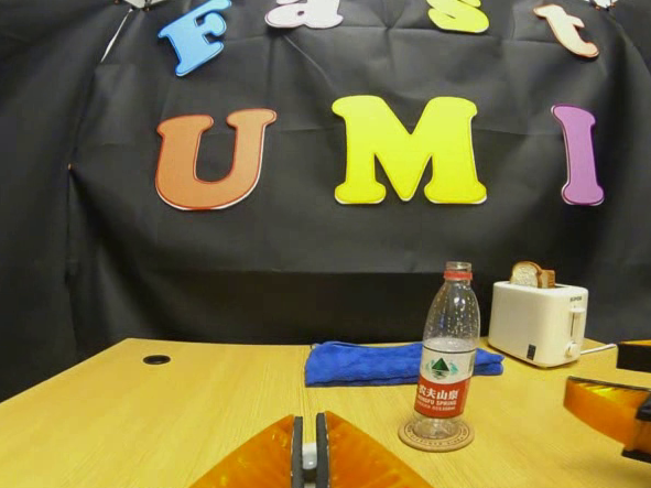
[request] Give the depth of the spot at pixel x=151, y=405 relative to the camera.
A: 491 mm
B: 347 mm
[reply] B
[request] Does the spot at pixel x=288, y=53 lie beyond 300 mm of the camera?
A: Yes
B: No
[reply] A
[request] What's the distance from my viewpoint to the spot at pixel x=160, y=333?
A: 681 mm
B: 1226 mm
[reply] A
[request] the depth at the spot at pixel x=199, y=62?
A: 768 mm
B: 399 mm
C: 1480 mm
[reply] A
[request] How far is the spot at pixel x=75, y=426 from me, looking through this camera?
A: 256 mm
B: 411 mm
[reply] A
